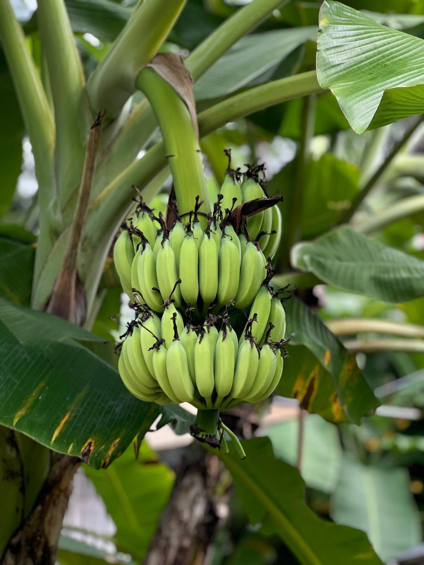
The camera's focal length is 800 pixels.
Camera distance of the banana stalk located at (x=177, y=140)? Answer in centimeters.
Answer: roughly 132 cm
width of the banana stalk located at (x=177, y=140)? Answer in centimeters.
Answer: roughly 5 cm
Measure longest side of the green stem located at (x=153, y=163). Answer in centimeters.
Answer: roughly 70 cm
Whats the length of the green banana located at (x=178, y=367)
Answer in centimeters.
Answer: roughly 13 cm
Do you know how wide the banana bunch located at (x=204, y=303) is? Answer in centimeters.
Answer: roughly 24 cm
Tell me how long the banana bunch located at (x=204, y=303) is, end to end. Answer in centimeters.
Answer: roughly 44 cm
